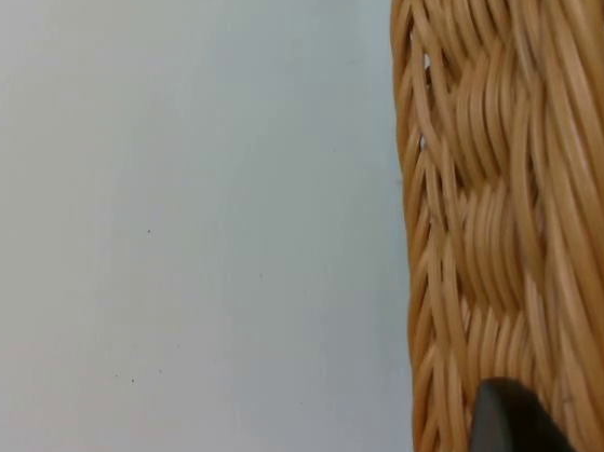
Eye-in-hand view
1. Tell me: the spot at (113, 10) or the spot at (362, 78), which is nearer the camera?
spot at (113, 10)
2. How far does the spot at (389, 266) lie from the point of view of this shot in centimeters? A rough figure will do. Just the number.
34
3. The spot at (347, 1) is how far from the camera in centimeters? A rough figure will do. Just the number.
37
4. Find the distance between the spot at (292, 51) and the camera. Give it in centimeters. A rough figure will do. Just the number.
34
5. What's the depth of the spot at (317, 146) in this frame in centimeters? A rough figure will do. Just the number.
34
6. How much distance separates the camera from the spot at (379, 398) in centimeters? A rough figure will do. Just the number.
32
